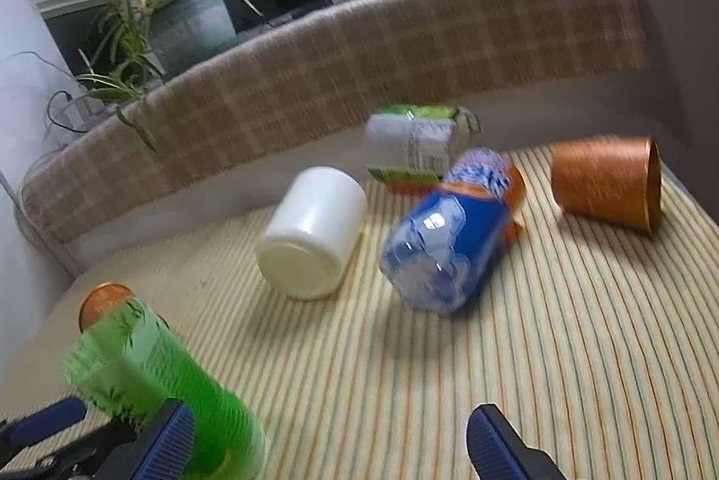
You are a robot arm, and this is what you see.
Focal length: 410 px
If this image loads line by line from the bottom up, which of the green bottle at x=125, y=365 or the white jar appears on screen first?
The green bottle
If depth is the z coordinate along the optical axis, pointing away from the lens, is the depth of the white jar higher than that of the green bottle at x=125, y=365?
Yes
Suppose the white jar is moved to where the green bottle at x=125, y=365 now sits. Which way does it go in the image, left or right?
Left
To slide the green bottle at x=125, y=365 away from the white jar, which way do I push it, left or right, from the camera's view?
Left
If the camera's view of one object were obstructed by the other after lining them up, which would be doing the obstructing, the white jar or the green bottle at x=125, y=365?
The green bottle
